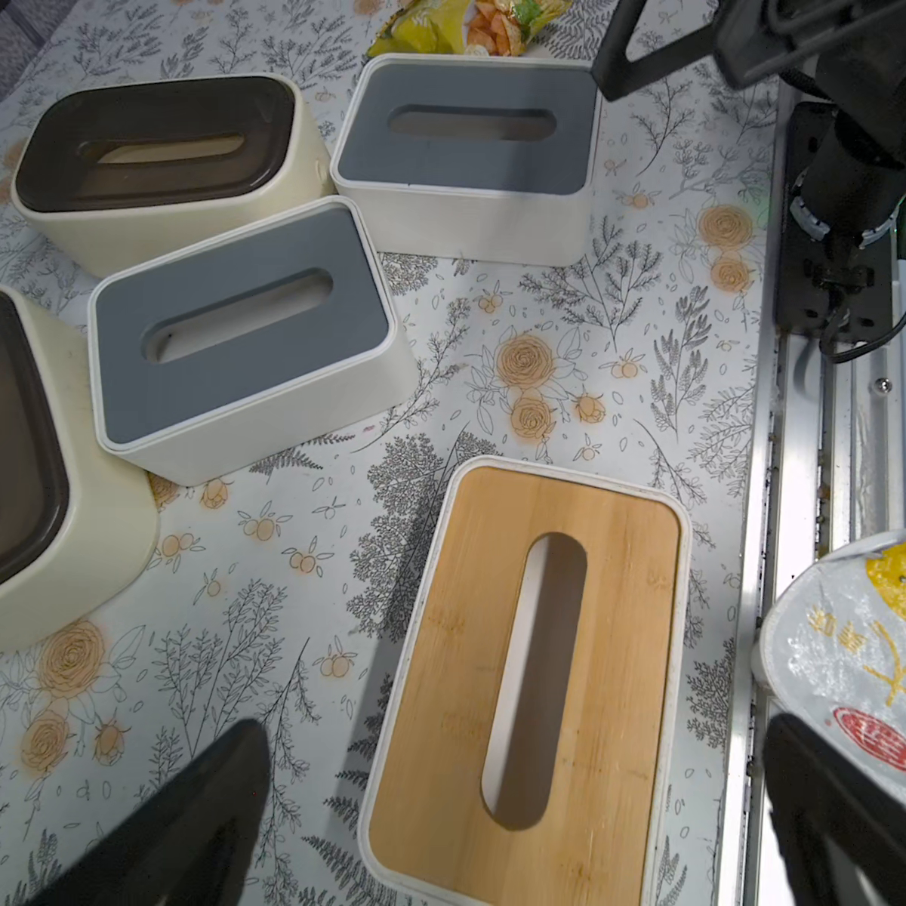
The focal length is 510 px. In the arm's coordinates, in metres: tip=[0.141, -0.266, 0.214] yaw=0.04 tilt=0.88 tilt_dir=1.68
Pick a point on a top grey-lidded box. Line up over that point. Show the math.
Top grey-lidded box: at (463, 158)
Spot straight below the gripper: (536, 708)
Offset right in the picture ≈ -0.041 m
Offset up in the picture ≈ 0.311 m
Picture right, in the arm's axes = (cos(yaw), sin(yaw)) = (cos(0.04), sin(0.04)) = (0.999, 0.040)
Picture up, in the arm's axes = (-sin(yaw), cos(yaw)) = (-0.040, 0.999)
Move = offset right × picture right + offset up × picture up = -0.041 × (0.999, 0.040) + 0.311 × (-0.040, 0.999) = (-0.053, 0.309) m
Goal = tip + move = (0.141, -0.266) + (-0.053, 0.309) = (0.088, 0.043) m
Distance to move = √((-0.053)² + 0.309²) = 0.314 m
Lined up to begin with (within 0.02 m)? 0.314 ≥ 0.02, so no
